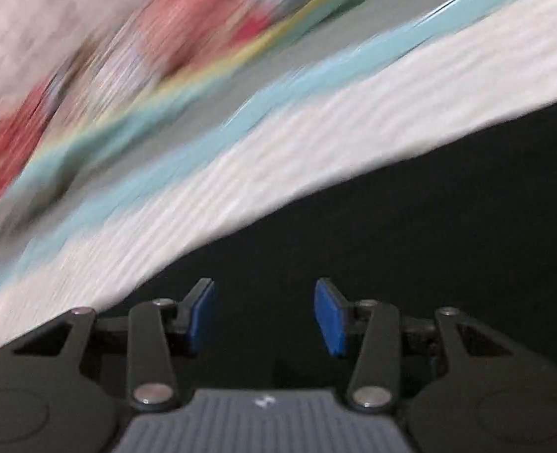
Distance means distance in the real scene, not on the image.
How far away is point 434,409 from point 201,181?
46.2cm

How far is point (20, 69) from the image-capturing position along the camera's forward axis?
3.623 feet

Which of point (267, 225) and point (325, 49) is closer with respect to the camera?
point (267, 225)

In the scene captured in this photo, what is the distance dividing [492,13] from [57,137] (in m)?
0.88

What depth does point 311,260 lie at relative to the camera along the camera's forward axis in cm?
28.5

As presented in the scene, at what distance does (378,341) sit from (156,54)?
0.73m

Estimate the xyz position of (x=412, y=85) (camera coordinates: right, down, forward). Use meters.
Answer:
(0.151, -0.155, 0.372)

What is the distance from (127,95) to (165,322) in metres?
0.70

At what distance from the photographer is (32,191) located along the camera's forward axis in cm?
75.8

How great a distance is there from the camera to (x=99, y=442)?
42 mm

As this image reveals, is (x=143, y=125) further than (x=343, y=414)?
Yes

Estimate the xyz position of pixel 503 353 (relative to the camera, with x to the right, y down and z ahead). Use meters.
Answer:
(0.051, 0.029, 0.069)

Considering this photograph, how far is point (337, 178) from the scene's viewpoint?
0.33 meters

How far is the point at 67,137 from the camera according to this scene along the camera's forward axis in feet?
2.32

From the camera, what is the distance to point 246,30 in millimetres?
641

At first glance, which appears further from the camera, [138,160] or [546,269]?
[138,160]

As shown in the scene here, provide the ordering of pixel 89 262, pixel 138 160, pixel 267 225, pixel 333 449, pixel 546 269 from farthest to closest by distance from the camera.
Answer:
1. pixel 138 160
2. pixel 89 262
3. pixel 267 225
4. pixel 546 269
5. pixel 333 449

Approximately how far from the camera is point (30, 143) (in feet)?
2.95

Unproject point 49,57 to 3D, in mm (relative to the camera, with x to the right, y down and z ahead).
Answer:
(-881, -636, 1113)

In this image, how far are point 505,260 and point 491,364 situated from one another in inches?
6.71

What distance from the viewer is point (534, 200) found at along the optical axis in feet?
0.68

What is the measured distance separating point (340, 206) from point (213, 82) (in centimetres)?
42.1

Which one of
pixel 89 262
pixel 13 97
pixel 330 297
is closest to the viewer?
pixel 330 297
